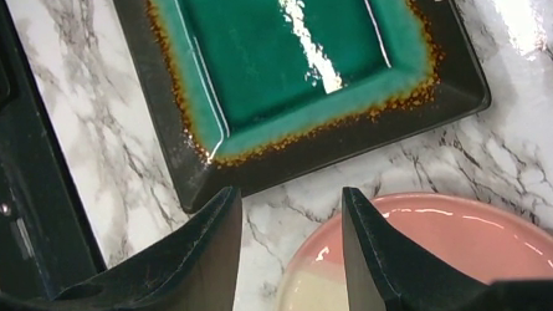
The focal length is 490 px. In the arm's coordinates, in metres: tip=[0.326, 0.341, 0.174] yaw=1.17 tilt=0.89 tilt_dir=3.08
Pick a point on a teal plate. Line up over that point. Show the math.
Teal plate: pixel (295, 45)
Where the gripper would land: (402, 155)
Gap right in the picture ≈ -0.062 m
Gap up in the picture ≈ 0.068 m
Picture right, in the arm's axes = (cos(yaw), sin(yaw)) = (cos(1.17), sin(1.17)) = (0.390, 0.921)
Picture up, in the arm's axes = (-sin(yaw), cos(yaw)) = (-0.921, 0.390)
Move = gap right × picture right + gap up × picture up = -0.062 × (0.390, 0.921) + 0.068 × (-0.921, 0.390) = (-0.087, -0.031) m
Goal = tip + move = (0.326, 0.341) + (-0.087, -0.031) = (0.239, 0.310) m
Distance to move = √((-0.087)² + (-0.031)²) = 0.092 m
Already lined up (within 0.02 m)? 0.092 ≥ 0.02, so no
